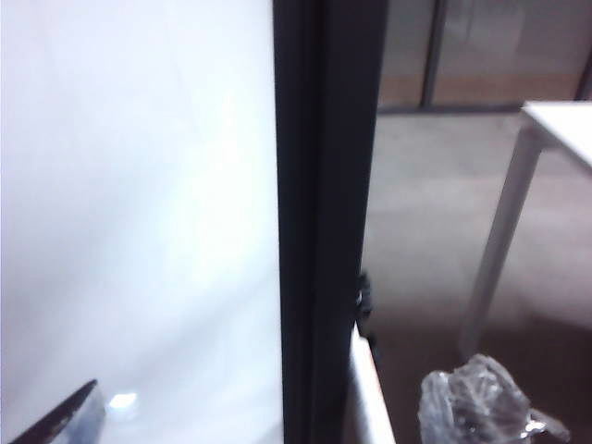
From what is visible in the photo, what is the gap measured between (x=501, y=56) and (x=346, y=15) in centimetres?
285.2

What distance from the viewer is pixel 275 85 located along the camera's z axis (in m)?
0.159

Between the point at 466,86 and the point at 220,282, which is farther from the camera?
the point at 466,86

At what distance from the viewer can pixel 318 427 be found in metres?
0.268

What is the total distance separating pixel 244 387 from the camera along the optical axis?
264 mm

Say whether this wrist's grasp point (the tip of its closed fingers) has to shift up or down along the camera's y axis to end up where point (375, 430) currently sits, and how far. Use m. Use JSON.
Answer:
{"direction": "down", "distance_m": 0.064}

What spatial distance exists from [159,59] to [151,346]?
15.4 centimetres

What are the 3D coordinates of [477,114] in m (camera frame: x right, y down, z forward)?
(1.171, -0.707, 2.805)

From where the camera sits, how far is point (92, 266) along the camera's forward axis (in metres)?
0.202

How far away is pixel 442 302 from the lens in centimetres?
143.5

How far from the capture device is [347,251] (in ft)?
0.625

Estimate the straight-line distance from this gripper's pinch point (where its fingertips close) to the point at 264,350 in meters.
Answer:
0.159

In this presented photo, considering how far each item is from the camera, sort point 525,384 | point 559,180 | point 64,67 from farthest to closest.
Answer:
1. point 559,180
2. point 525,384
3. point 64,67

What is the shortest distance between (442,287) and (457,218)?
0.458 meters

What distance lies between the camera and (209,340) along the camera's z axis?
23.9cm

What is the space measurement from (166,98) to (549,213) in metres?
2.147

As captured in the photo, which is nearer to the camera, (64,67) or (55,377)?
(64,67)

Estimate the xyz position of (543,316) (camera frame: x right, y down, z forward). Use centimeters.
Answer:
(81.5, 32.4, 142.4)

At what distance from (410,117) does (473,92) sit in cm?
40.6

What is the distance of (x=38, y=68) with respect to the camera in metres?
0.154

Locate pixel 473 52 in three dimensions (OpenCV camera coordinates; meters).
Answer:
(1.027, -1.007, 2.528)

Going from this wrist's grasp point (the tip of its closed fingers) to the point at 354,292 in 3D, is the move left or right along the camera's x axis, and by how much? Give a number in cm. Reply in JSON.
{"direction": "right", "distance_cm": 3.5}

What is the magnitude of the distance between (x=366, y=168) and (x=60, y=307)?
0.166 metres

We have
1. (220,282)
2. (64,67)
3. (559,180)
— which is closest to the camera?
(64,67)

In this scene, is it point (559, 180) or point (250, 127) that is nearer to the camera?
point (250, 127)

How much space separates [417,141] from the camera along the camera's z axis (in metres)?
2.502

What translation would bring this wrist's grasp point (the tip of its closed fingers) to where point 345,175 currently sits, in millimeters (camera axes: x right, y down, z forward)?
(27, -55, 73)
